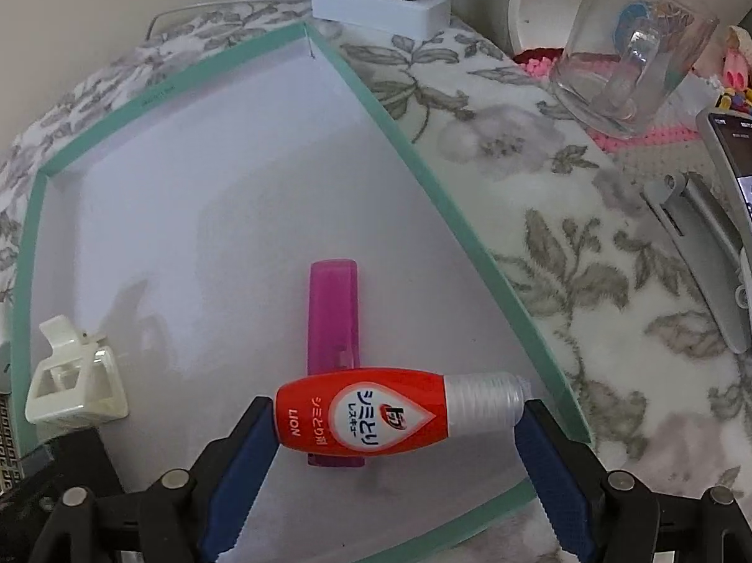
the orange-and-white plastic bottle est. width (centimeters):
2.5
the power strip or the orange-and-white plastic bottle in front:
orange-and-white plastic bottle
